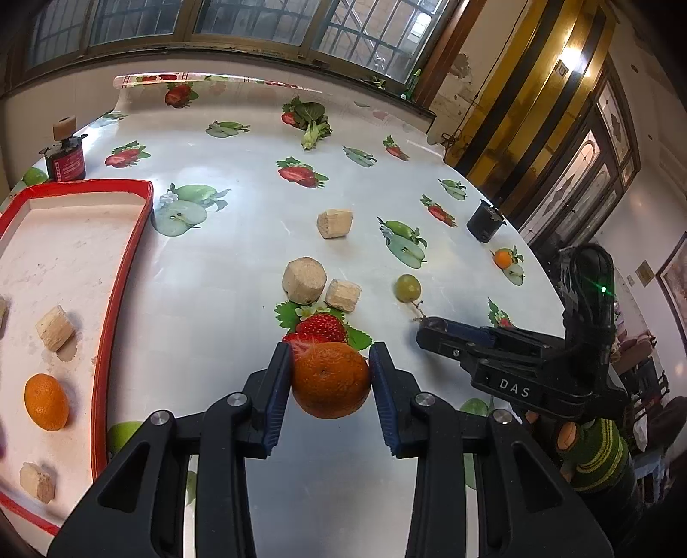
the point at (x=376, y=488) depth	5.4 inches
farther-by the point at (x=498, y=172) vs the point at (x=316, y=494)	39.9 inches
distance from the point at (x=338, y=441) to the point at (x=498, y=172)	59.5 inches
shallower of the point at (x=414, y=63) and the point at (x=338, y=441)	the point at (x=338, y=441)
